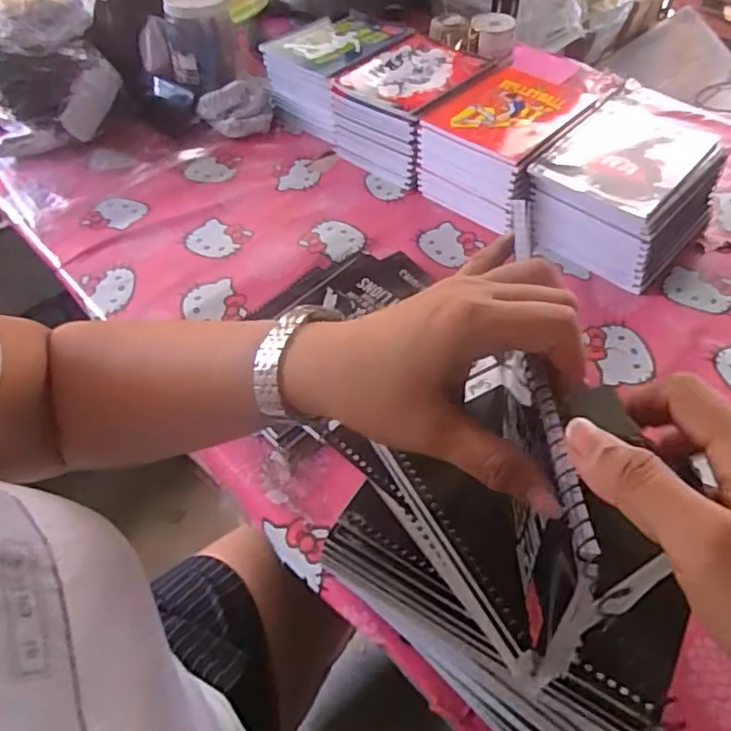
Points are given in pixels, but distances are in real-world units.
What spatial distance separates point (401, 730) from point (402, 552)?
86.0cm

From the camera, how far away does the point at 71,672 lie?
26.8cm

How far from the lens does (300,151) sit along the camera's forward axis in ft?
3.060

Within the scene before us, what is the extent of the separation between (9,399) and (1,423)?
0.013 meters

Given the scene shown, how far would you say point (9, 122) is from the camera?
2.996 ft

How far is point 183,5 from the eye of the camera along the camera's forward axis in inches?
36.88

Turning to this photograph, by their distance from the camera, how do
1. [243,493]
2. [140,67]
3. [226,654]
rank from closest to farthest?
[226,654]
[243,493]
[140,67]

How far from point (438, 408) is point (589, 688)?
20.0 centimetres

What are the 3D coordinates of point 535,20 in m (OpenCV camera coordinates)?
(0.365, -0.741, 1.257)

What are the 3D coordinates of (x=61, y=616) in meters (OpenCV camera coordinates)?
(-0.123, 0.100, 0.278)

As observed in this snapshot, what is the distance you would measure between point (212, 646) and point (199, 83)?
32.87 inches

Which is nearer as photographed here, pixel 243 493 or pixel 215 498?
pixel 243 493

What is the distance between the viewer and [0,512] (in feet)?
0.959

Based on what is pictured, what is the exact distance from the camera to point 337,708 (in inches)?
46.18

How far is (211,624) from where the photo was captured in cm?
57.7

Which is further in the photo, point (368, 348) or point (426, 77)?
point (426, 77)

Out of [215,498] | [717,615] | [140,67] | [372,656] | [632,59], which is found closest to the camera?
[717,615]

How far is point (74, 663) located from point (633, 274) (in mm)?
662

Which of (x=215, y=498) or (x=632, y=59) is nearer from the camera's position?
(x=215, y=498)

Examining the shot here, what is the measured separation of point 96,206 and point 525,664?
794mm

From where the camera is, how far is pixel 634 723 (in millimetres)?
351

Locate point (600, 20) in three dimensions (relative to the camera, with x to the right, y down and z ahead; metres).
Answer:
(0.557, -0.817, 1.381)

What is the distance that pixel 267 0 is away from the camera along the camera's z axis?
1.183 meters
